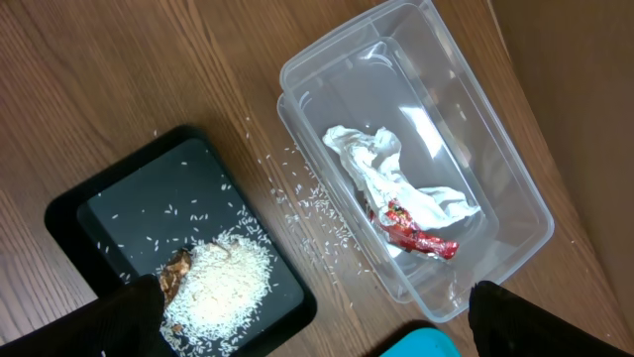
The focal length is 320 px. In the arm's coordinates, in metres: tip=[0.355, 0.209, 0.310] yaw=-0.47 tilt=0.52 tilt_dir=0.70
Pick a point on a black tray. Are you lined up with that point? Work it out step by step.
Black tray: pixel (109, 213)
Going straight down, the gripper lands at: (263, 210)
Error right in the picture ~ -0.176 m
Error up in the picture ~ -0.002 m
Picture right, in the arm's axes = (cos(yaw), sin(yaw)) = (cos(-0.47), sin(-0.47)) = (0.892, -0.453)
Picture up, in the arm's axes = (-sin(yaw), cos(yaw)) = (0.453, 0.892)
Move = error right * picture right + error up * picture up = -0.176 * (0.892, -0.453) + (-0.002) * (0.453, 0.892) = (-0.158, 0.078) m
New position = tip + move = (0.355, 0.209) + (-0.158, 0.078) = (0.197, 0.287) m
Distance to move = sqrt((-0.158)**2 + 0.078**2) = 0.176 m
Lined up (within 0.02 m)? 0.176 >= 0.02, so no
